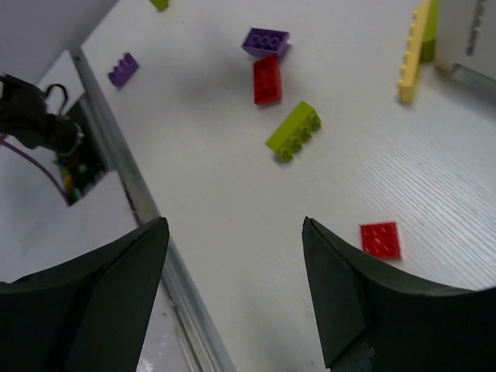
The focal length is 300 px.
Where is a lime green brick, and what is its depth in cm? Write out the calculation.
Pixel: (294, 130)
Opposite edges: (274, 153), (314, 109)
Size in pixels = √((314 - 274)² + (153 - 109)²) = 59 px
True size ≈ 6.5 cm
Distance = focal length · true size / size in pixels = 300 · 6.5 / 59 = 33.1 cm
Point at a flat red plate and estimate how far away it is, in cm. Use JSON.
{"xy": [380, 239], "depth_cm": 27.1}
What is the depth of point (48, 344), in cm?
6.3
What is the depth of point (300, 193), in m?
0.341
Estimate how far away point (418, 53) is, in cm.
28.8
